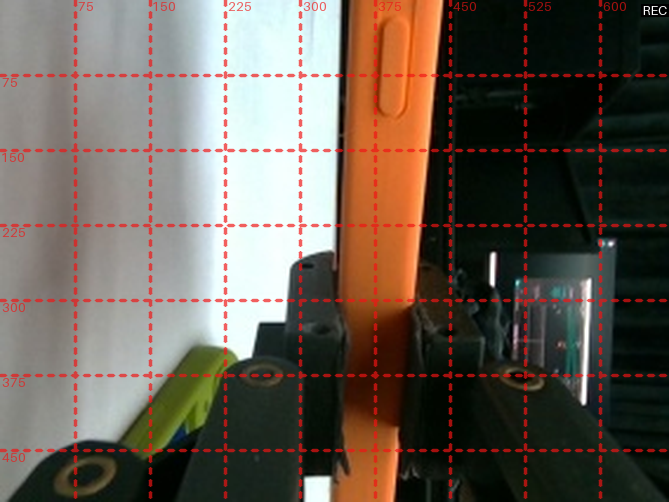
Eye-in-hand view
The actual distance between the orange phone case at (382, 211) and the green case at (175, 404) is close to 0.125m.
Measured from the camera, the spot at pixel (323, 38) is 0.388m away.
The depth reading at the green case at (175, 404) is 0.171m.
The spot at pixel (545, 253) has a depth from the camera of 1.447m.
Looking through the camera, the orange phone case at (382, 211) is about 0.078m away.
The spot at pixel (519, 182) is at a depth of 1.560m.
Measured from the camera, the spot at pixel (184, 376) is 0.184m away.
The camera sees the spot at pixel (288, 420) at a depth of 0.059m.
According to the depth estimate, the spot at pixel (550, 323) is 1.583m from the camera.
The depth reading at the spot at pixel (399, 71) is 0.072m.
